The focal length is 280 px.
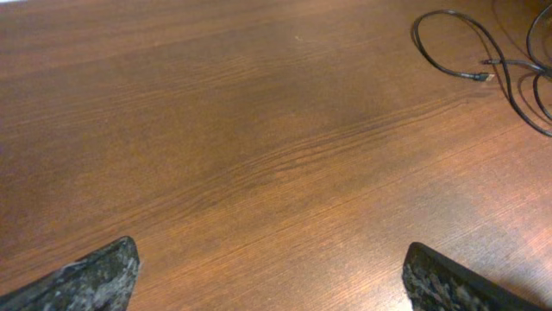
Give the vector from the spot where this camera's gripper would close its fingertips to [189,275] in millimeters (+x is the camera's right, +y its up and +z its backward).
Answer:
(-99, -102, -224)

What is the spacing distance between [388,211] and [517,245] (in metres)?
0.199

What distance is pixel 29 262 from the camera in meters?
0.300

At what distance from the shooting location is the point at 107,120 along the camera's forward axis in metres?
0.379

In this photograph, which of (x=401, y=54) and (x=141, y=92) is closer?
(x=141, y=92)

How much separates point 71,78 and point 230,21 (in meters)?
0.264

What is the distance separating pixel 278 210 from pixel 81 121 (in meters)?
0.290

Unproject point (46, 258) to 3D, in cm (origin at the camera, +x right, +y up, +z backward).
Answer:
(-25.2, -11.2, -30.3)

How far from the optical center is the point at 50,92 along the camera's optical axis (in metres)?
0.383

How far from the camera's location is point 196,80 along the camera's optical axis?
428 millimetres

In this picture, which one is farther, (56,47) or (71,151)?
(56,47)

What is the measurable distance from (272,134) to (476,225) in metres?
0.323

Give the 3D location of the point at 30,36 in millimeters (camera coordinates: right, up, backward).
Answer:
(-367, 178, -414)

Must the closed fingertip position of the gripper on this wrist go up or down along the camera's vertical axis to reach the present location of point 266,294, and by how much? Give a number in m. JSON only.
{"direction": "down", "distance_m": 0.126}

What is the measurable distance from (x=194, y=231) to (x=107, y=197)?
4.52 inches

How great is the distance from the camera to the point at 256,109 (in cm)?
42.4

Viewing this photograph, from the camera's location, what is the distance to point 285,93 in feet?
1.456

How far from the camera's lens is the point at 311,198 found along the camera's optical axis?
38.0 cm

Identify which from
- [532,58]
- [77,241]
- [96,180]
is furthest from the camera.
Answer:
[532,58]

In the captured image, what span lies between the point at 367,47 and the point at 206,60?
0.293 metres

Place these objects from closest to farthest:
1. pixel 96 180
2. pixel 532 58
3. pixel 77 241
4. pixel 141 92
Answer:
pixel 77 241 → pixel 96 180 → pixel 141 92 → pixel 532 58

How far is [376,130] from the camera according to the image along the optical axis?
442 millimetres

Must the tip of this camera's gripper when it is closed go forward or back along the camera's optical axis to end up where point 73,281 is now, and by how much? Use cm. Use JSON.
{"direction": "back", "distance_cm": 3.0}

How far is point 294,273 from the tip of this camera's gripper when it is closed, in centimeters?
26.6

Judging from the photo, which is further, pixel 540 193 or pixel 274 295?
pixel 540 193

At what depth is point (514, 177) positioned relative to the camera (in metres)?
0.447

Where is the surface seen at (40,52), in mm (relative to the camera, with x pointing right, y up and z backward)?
(-345, 152, -406)
